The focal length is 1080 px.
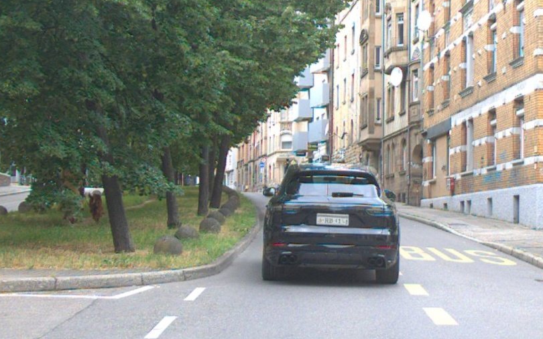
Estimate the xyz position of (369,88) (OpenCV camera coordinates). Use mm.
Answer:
(5981, -4680, 65656)

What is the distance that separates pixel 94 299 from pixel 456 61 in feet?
113

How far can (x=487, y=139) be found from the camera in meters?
39.5

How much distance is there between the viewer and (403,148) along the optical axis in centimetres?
5923

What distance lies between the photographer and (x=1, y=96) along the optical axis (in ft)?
51.3

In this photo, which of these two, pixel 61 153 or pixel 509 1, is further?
pixel 509 1

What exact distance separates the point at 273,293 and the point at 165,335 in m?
3.78

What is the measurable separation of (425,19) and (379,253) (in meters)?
36.9

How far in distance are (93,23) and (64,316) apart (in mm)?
6557

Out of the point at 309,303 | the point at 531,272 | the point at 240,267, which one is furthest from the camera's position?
the point at 531,272

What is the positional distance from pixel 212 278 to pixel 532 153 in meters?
20.1

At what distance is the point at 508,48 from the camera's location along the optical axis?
120 feet

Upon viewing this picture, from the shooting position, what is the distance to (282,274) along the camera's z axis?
15.1 meters

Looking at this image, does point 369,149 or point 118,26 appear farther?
point 369,149

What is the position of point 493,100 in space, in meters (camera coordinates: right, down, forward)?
(8.02, -2.40, 38.71)

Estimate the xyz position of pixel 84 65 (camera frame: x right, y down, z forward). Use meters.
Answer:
(-2.88, -1.53, 17.01)

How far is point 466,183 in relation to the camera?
43344 millimetres

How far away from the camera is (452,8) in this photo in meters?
46.3

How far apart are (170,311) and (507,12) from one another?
89.6ft

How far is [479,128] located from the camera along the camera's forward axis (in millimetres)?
40962

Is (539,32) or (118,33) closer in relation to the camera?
(118,33)

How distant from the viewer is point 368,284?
50.3 ft

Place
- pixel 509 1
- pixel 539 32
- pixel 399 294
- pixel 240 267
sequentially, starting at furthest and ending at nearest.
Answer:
pixel 509 1, pixel 539 32, pixel 240 267, pixel 399 294
